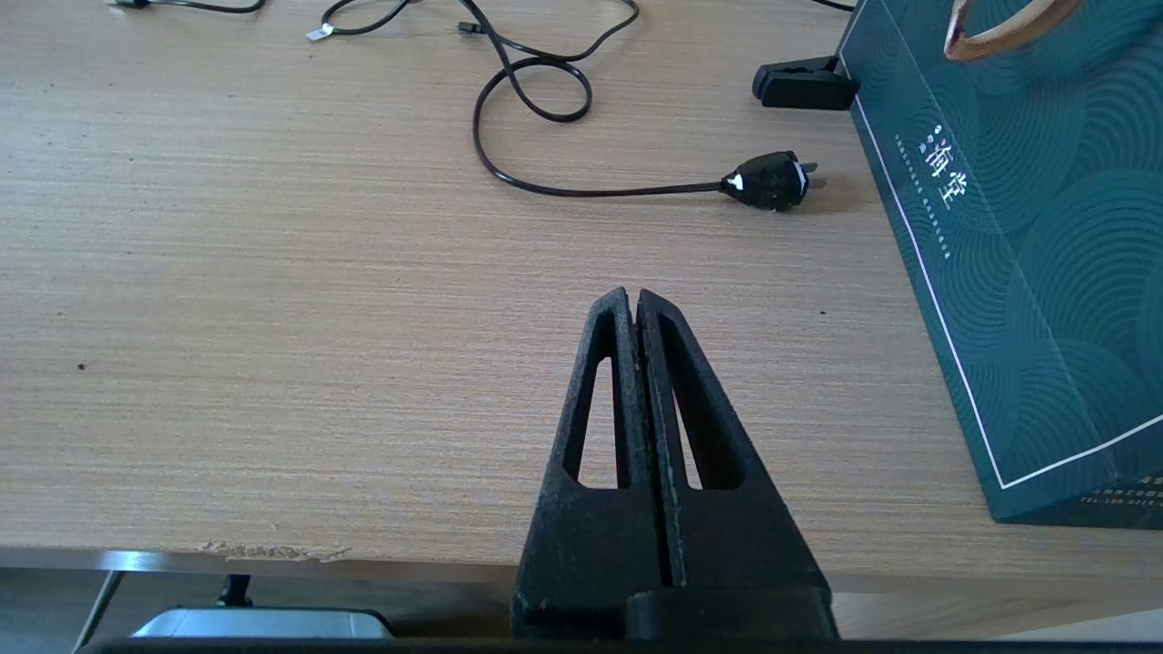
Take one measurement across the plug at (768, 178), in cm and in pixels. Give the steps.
Physical size ≈ 3.3 cm
Edge pixels: (760, 155), (779, 210)
Size in the image = √((779 - 760)² + (210 - 155)²) = 58 px
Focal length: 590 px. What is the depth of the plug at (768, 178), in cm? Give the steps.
Distance from the camera = focal length · physical size / size in the image = 590 · 3.3 / 58 = 33.6 cm
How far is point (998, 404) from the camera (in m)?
0.263
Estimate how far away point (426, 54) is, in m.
0.405
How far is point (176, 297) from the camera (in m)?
0.303
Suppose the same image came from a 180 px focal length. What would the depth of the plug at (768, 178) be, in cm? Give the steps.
Distance from the camera = focal length · physical size / size in the image = 180 · 3.3 / 58 = 10.2 cm
